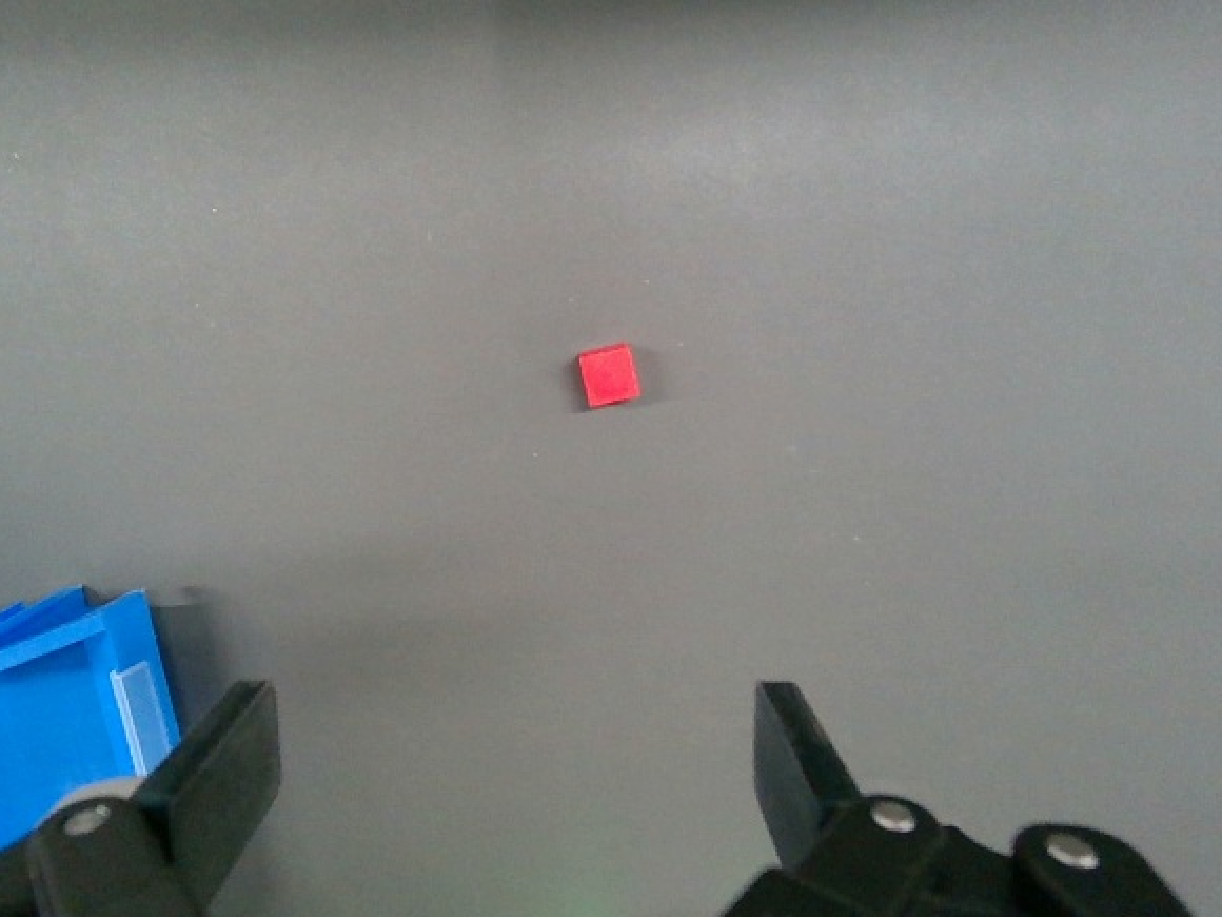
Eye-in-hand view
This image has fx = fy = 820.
(1) The red cube — how wide is it in reality?
Solution: 3.8 centimetres
(2) what depth is the red cube at
Solution: 57.1 centimetres
